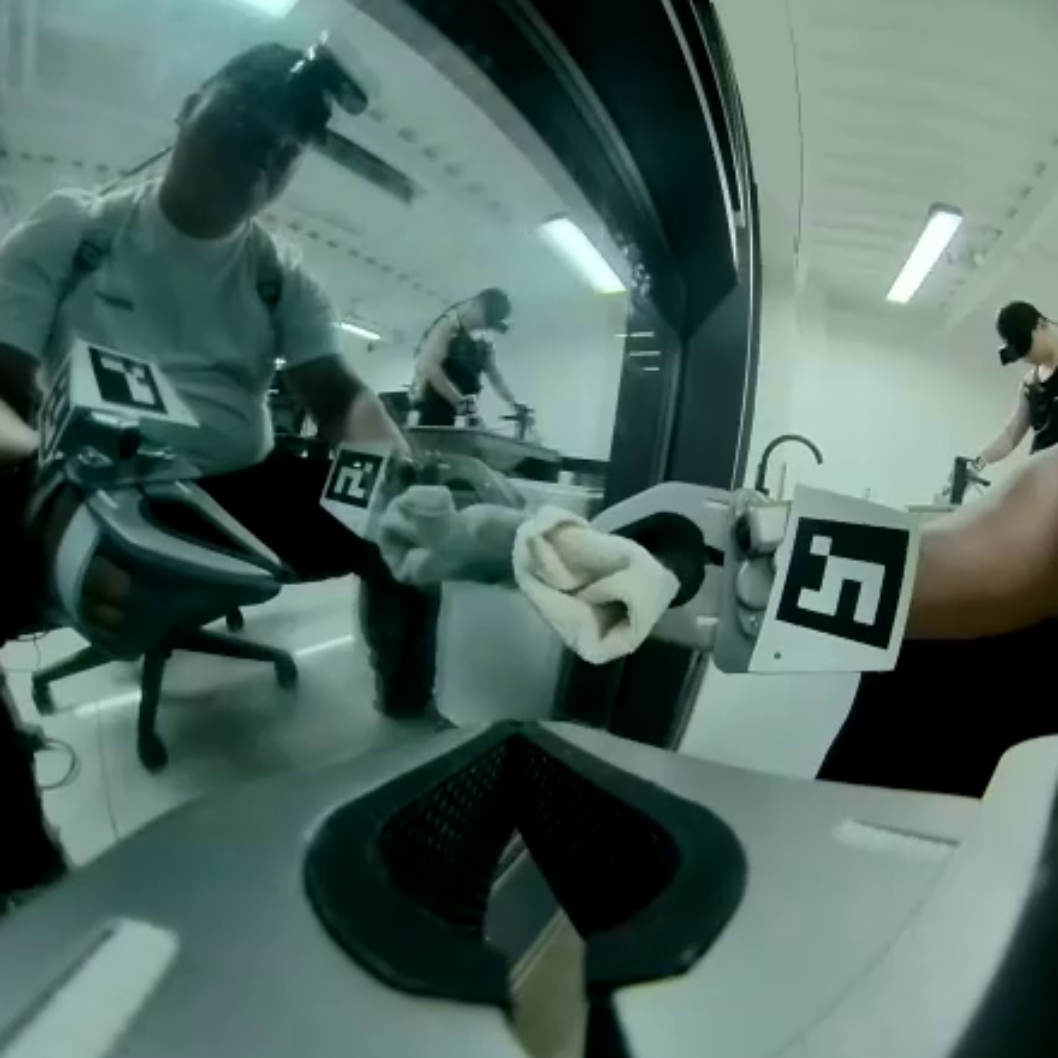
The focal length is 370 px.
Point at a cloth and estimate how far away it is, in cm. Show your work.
Location: (597, 587)
Edge pixels: (548, 622), (621, 539)
Size in the image = √((621 − 548)² + (622 − 539)²) = 111 px
Real size ≈ 5.2 cm
Depth = focal length × real size ÷ size in the image = 370 × 5.2 ÷ 111 = 17.3 cm
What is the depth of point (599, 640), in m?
0.164
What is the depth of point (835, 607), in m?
0.127
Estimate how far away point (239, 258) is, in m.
0.333
